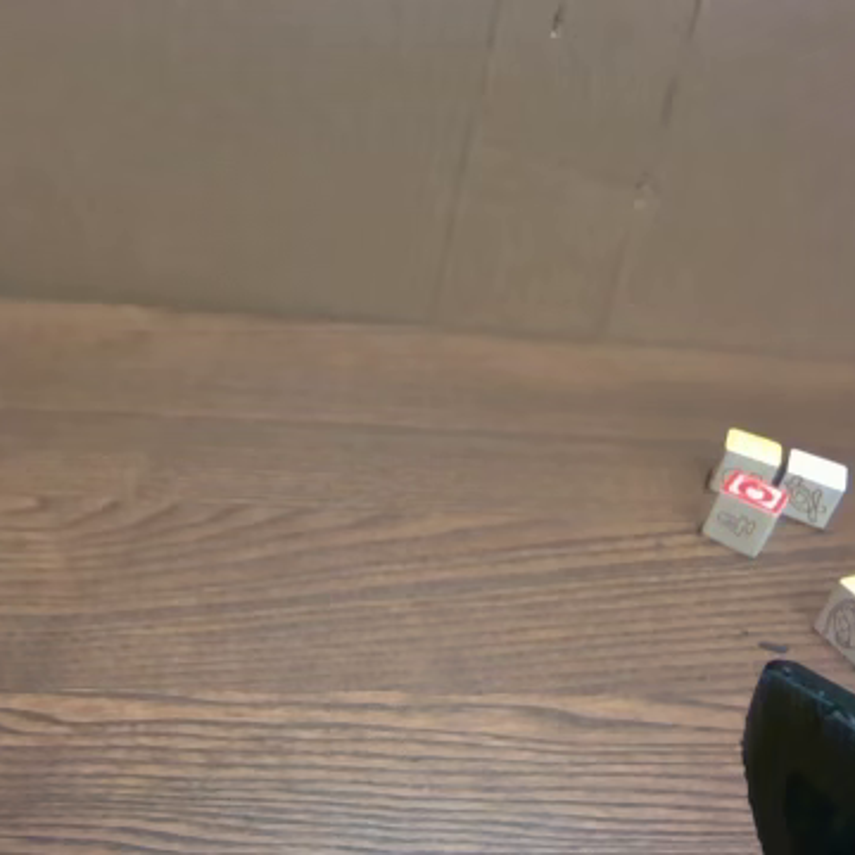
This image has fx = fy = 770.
I'm aiming for the pale block at (813,483): left or right from here? Answer in JSON.
Answer: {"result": "right"}
Given the gripper's current pointing direction, how far ahead of the fingertips is the pale block at (813,483) (metres)? Answer in JSON.
Answer: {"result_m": 0.305}
